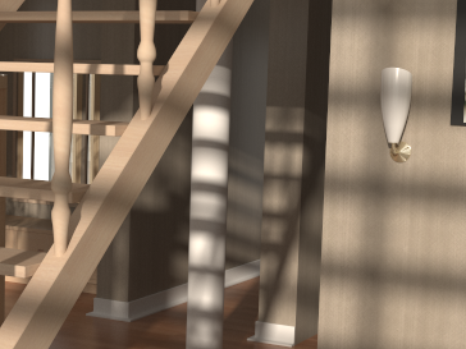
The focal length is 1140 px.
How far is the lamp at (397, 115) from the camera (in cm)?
417.9
